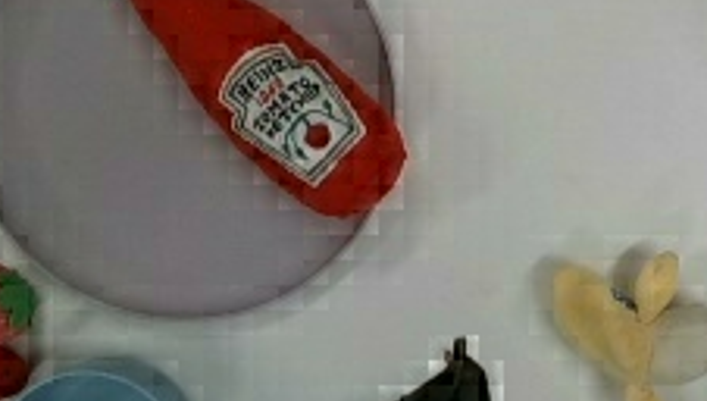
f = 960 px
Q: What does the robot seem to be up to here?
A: It seems to be moving items on or off a plate on a white surface, though a single photo doesn't make the exact task clear.
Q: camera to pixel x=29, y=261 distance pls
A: 0.586 metres
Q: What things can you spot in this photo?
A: There is a ketchup bottle, a greyish plate, a yellowish object with several lobes, part of a blue round item, something red and green at the left edge, and a dark pointed object at the bottom.
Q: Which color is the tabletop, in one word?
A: White
